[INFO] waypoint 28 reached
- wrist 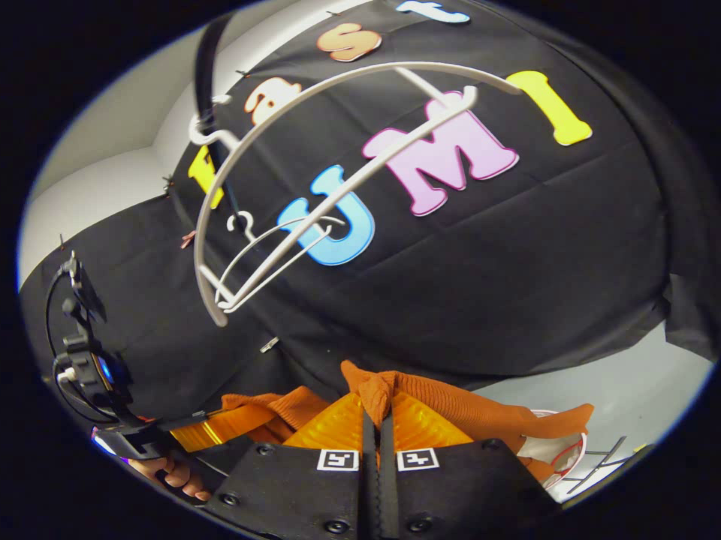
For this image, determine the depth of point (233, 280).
37.6in.
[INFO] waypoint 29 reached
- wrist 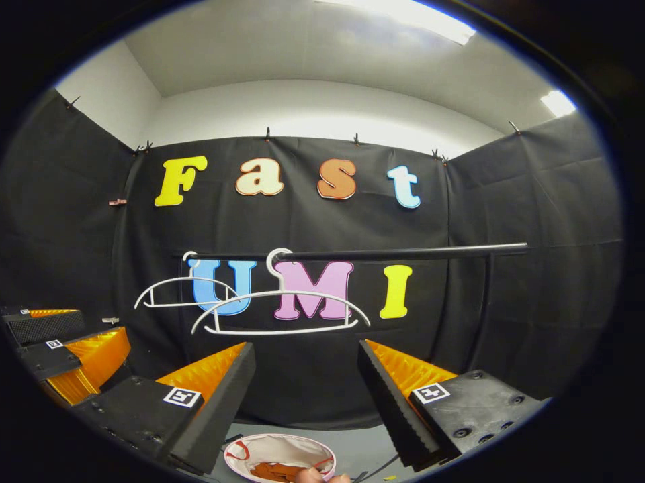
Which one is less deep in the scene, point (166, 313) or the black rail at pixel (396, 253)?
The black rail at pixel (396, 253).
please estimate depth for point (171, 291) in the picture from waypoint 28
37.9in.
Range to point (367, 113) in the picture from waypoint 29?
49.6in.
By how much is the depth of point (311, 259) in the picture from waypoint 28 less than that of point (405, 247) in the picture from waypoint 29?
7.9in.
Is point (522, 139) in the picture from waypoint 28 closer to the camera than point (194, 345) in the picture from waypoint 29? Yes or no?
Yes.
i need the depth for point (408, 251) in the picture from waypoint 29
11.4in.
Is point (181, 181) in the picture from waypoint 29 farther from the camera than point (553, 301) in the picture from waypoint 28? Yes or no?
Yes.
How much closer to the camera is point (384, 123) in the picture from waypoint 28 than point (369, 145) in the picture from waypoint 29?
23.1in.
